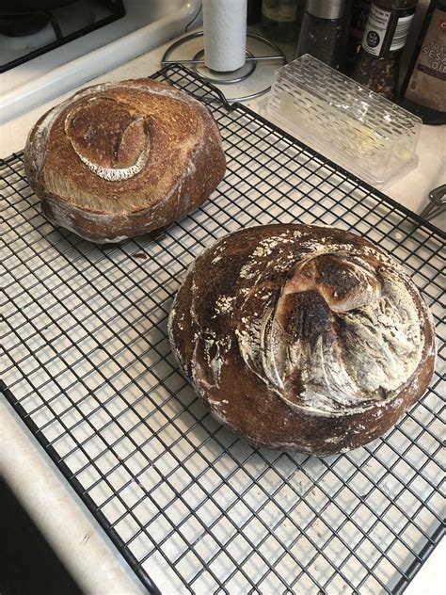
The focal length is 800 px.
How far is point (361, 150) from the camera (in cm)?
81.4
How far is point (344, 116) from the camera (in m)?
0.822
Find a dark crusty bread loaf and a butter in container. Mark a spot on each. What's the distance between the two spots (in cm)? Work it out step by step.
Dark crusty bread loaf: pixel (302, 336), depth ~ 60.5 cm
Butter in container: pixel (343, 120), depth ~ 82.3 cm
Offset across the image ~ 22.3 cm
Depth offset = 82.3 - 60.5 = 21.8 cm
Total distance = sqrt(offset across the image**2 + depth offset**2) = sqrt(22.3**2 + 21.8**2) = 31.2 cm
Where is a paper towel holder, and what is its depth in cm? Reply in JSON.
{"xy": [228, 75], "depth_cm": 91.3}
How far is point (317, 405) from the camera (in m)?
0.604
